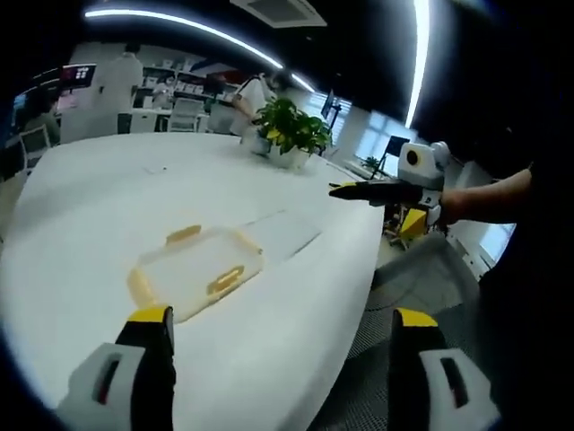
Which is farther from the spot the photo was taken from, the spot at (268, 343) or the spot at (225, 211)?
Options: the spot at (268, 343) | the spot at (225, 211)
the spot at (225, 211)
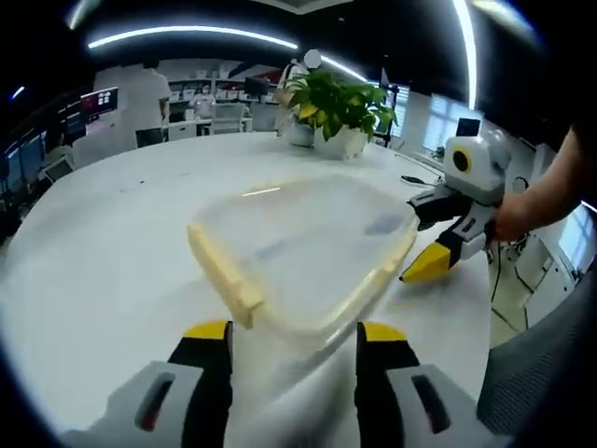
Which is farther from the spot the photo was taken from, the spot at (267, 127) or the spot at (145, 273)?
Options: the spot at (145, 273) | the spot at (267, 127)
the spot at (267, 127)
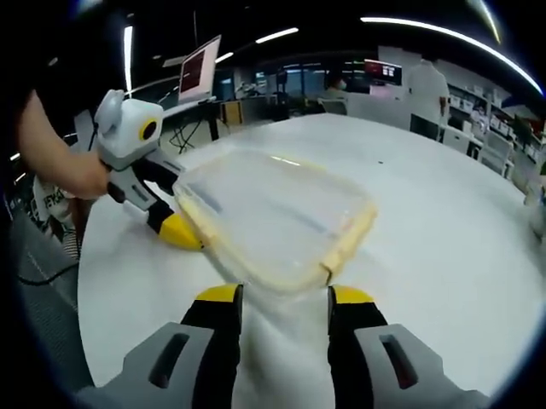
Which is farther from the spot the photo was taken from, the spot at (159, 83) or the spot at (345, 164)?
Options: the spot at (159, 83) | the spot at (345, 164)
the spot at (159, 83)
